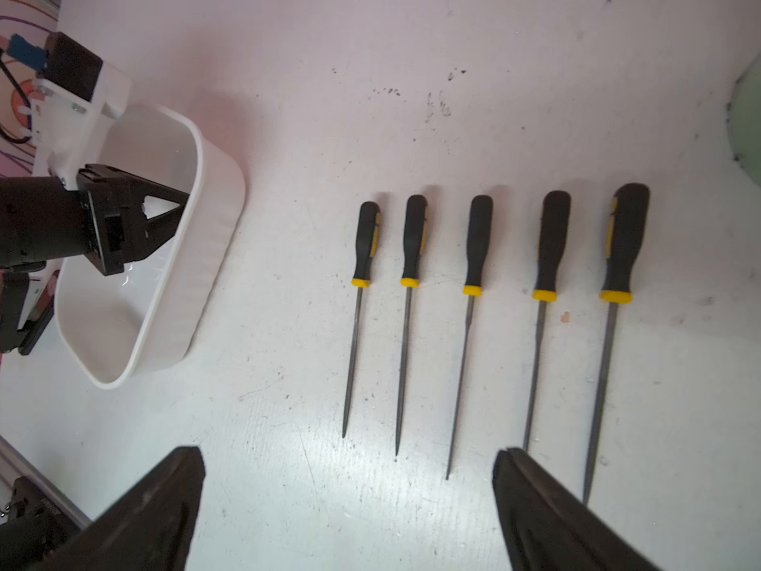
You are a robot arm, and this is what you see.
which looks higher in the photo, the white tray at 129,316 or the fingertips the white tray at 129,316
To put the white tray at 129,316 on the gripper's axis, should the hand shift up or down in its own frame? down
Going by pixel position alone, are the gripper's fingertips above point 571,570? yes
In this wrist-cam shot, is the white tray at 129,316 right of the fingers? no
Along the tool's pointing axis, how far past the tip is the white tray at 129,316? 26.8 cm
